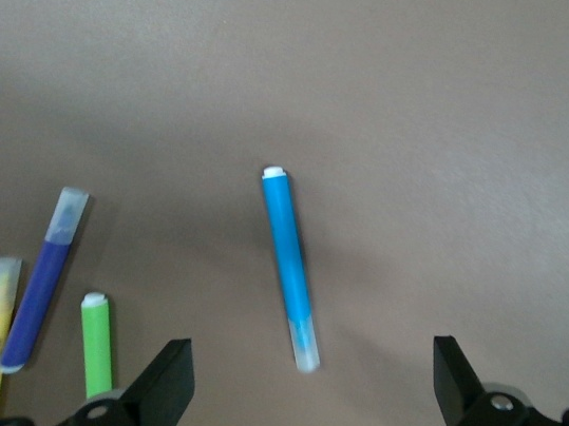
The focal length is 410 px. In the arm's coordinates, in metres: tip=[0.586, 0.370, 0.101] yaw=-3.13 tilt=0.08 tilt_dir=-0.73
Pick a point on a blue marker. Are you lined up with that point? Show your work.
Blue marker: pixel (288, 264)
Going straight down, the gripper lands at: (331, 277)
Gap right in the picture ≈ -0.027 m
Gap up in the picture ≈ 0.011 m
Picture right, in the arm's axes = (cos(yaw), sin(yaw)) = (cos(-3.13), sin(-3.13)) = (-1.000, -0.012)
Picture up, in the arm's axes = (-sin(yaw), cos(yaw)) = (0.012, -1.000)
Move = gap right × picture right + gap up × picture up = -0.027 × (-1.000, -0.012) + 0.011 × (0.012, -1.000) = (0.027, -0.011) m
Goal = tip + move = (0.586, 0.370) + (0.027, -0.011) = (0.613, 0.359) m
Length of the move = √(0.027² + (-0.011)²) = 0.029 m
Lined up (within 0.02 m)? 0.029 ≥ 0.02, so no
